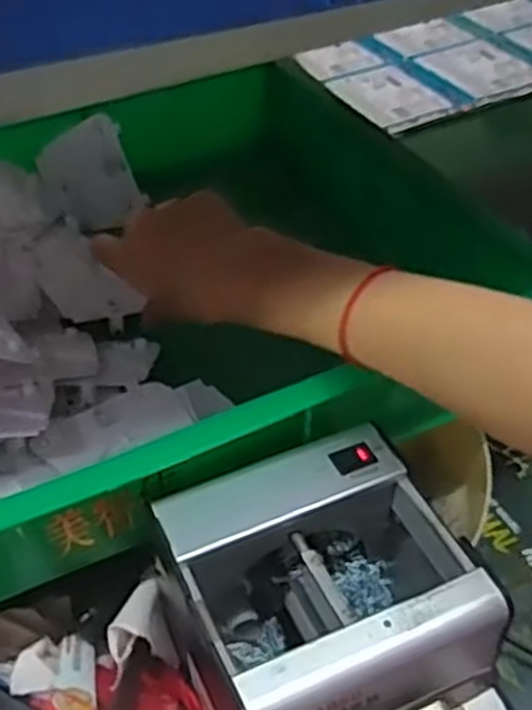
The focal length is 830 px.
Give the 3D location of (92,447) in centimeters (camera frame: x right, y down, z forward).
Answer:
(-9.1, 4.9, 42.8)

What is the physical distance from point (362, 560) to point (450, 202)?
0.23 meters

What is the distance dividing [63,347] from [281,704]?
25.5 centimetres

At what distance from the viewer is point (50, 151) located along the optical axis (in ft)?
2.07

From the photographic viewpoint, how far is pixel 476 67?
3.478 ft

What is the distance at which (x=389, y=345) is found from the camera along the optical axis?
0.36 meters

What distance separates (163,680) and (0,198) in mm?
344

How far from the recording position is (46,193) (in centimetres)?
63.6

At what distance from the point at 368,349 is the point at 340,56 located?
818mm

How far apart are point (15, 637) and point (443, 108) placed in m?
0.77

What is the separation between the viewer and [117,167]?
0.64 metres

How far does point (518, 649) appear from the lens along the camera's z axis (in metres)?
0.48

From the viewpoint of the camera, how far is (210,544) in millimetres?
376

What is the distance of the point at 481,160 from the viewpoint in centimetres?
183.9

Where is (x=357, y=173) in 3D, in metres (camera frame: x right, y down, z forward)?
(0.065, -0.129, 0.615)

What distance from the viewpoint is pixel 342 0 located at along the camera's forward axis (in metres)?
0.25

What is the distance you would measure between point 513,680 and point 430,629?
163mm

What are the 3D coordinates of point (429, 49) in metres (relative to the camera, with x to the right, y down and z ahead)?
(0.207, -0.386, 1.102)
